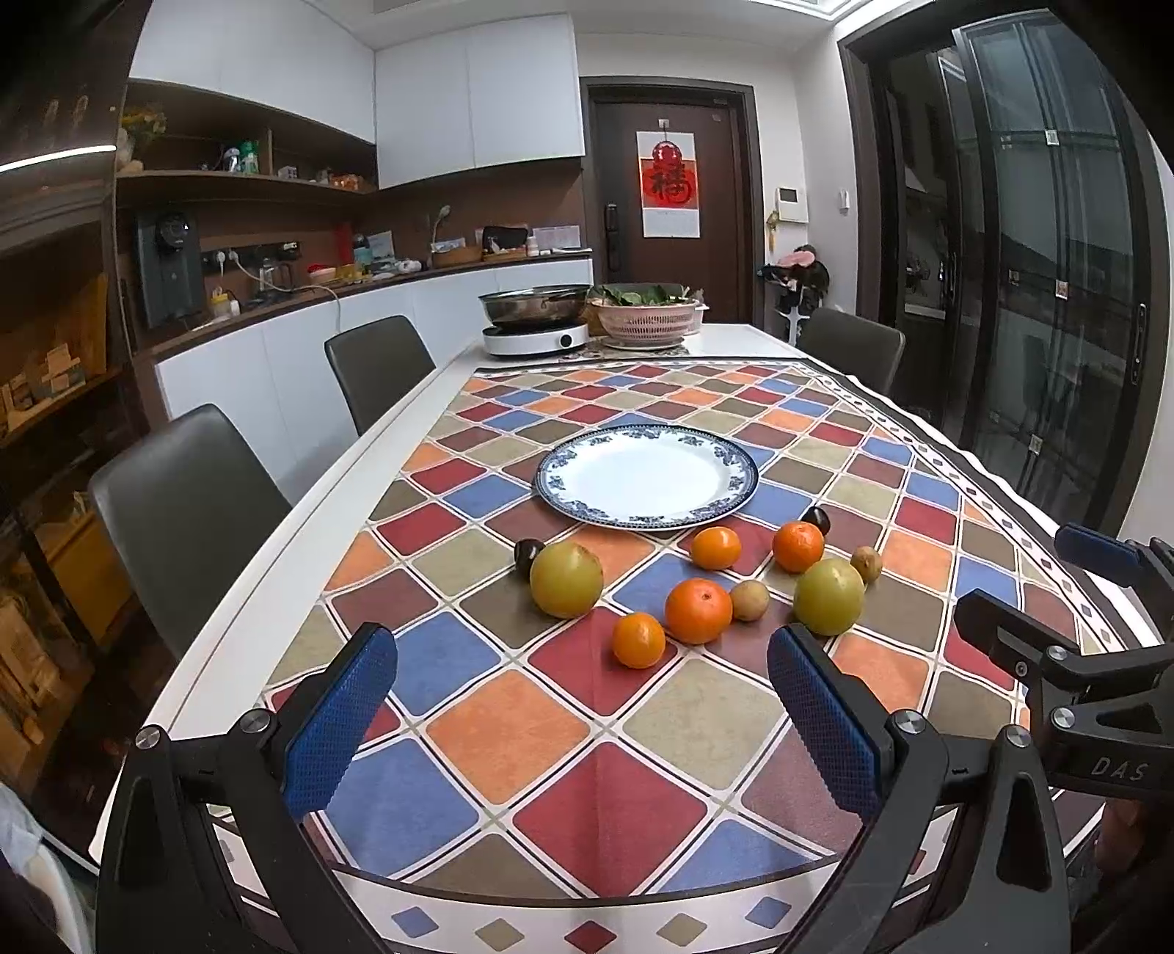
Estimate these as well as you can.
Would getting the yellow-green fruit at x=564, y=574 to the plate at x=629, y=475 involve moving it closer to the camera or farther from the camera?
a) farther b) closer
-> a)
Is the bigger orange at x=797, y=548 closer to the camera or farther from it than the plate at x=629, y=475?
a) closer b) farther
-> a)
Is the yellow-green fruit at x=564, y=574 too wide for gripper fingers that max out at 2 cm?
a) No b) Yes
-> b)
